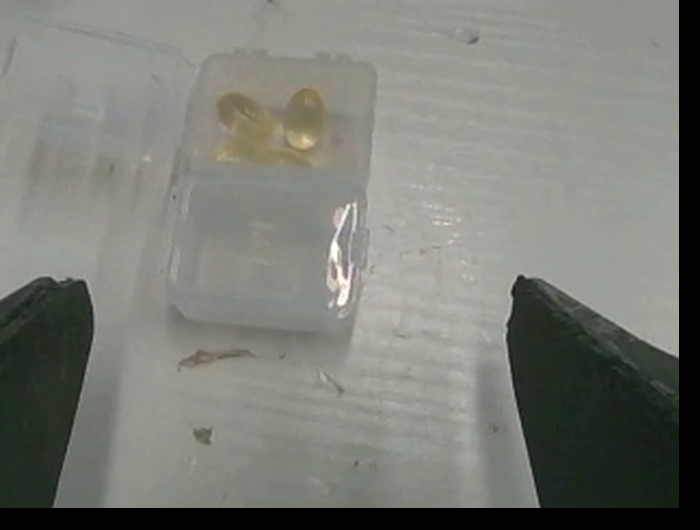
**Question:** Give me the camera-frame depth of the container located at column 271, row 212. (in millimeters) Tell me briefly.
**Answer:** Depth: 193 mm.

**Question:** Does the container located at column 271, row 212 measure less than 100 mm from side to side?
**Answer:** yes

